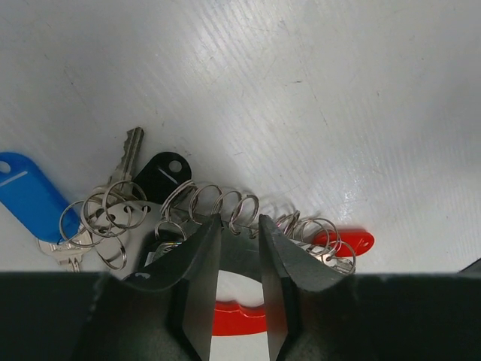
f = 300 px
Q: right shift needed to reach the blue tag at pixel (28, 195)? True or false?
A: false
